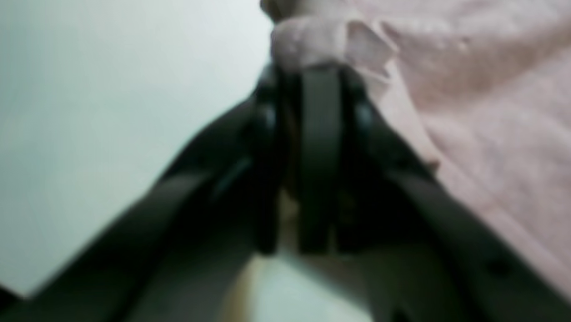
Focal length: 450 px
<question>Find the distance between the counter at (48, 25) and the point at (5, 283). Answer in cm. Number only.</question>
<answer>8.9</answer>
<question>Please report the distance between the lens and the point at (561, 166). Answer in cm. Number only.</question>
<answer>18.1</answer>
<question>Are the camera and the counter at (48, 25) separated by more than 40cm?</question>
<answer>no</answer>
